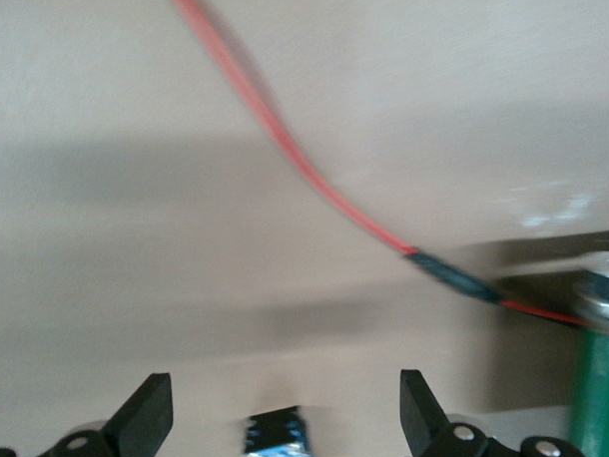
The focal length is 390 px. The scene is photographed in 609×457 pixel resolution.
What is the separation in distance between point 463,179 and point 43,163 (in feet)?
0.68

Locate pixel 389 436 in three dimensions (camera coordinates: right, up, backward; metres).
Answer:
(0.055, -0.133, -0.243)

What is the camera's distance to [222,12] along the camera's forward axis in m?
0.17

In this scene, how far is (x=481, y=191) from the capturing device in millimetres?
196

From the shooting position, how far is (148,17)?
0.17 metres

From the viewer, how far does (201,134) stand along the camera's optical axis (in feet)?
0.60

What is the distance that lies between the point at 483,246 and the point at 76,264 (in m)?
0.21

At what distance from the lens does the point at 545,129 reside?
0.615 ft

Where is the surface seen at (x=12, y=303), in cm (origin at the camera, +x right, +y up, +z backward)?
(-15.6, -4.0, -20.8)

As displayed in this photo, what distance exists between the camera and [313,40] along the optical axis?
17.3cm

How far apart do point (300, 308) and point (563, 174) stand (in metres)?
0.15

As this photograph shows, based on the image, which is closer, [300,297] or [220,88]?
[220,88]

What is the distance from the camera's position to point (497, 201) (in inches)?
7.79

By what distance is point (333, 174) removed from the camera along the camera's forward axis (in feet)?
0.63

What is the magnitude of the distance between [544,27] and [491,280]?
12.7 cm

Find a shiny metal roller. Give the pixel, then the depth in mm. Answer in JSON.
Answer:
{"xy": [607, 304], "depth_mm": 149}

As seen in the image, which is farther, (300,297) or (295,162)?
(300,297)

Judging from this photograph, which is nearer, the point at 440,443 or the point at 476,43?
the point at 440,443
